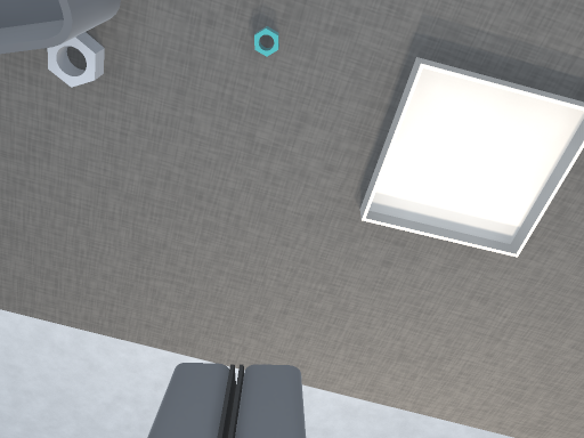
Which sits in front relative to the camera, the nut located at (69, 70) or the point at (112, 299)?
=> nut located at (69, 70)
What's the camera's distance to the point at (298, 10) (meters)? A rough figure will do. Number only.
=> 0.33
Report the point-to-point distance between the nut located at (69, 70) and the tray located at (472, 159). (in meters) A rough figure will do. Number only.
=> 0.30
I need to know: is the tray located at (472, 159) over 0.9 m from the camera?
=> nope
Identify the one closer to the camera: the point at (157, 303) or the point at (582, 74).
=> point at (582, 74)
